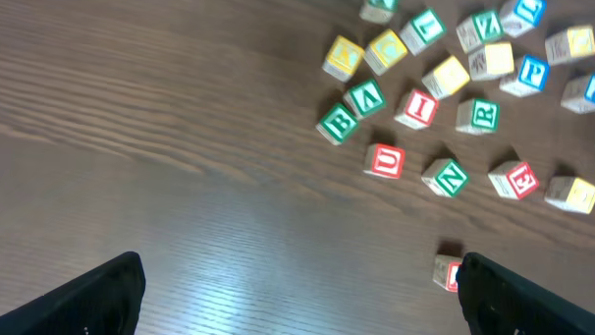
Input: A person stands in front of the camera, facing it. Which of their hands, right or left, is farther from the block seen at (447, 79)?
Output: right
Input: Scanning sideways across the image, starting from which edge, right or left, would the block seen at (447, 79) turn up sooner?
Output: right
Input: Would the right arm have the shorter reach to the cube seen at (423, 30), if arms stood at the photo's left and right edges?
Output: yes
